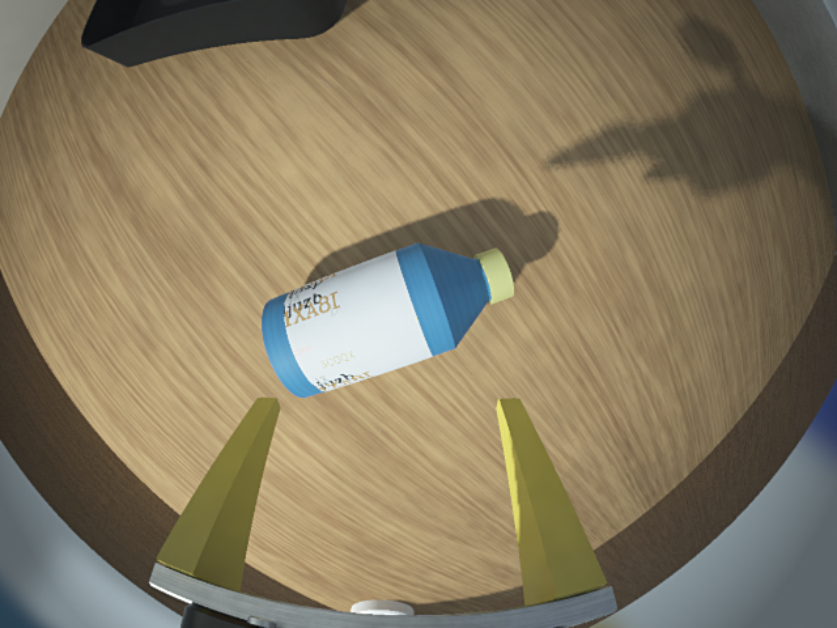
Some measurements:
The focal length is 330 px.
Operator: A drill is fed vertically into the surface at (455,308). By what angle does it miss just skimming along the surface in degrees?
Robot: 54
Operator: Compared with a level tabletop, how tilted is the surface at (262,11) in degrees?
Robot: 90
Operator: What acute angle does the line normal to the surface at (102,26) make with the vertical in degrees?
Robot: 90
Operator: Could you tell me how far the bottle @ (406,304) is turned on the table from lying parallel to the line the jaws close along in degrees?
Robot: 18
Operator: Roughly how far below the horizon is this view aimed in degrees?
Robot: 74
